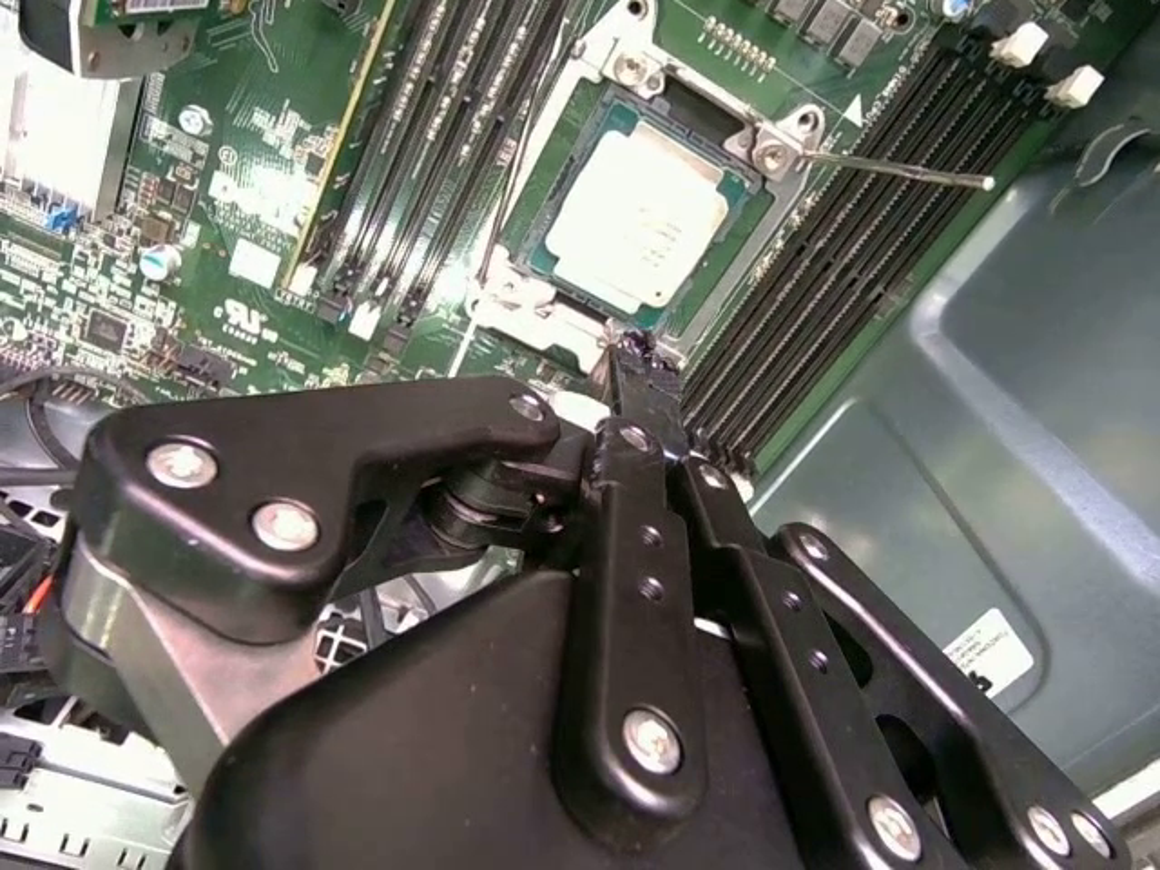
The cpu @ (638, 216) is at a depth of 20 cm.
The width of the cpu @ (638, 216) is 4 cm.
